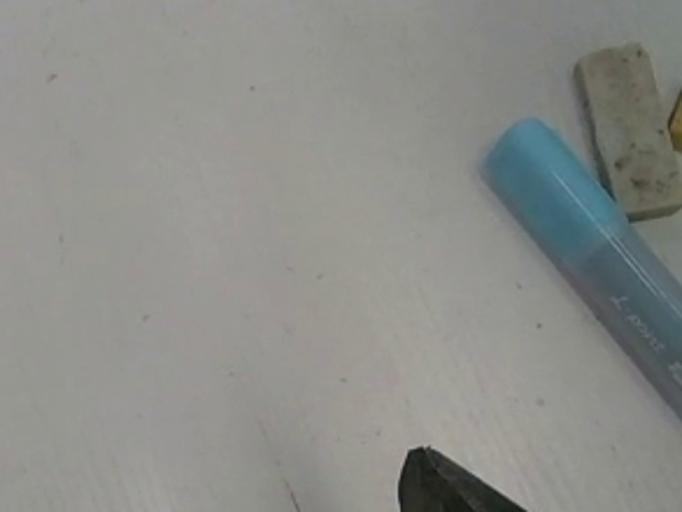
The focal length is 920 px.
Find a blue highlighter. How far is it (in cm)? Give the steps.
Pixel: (576, 222)
Opposite edges: (601, 322), (667, 267)
Span in pixels = sqrt((667 - 601)^2 + (322 - 267)^2) = 86 px
Real span ≈ 2.4 cm
Distance from the camera = focal length * real span / span in pixels = 920 * 2.4 / 86 = 25.7 cm
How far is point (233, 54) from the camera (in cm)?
31.3
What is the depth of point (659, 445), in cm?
27.0
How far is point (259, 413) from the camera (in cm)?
29.0
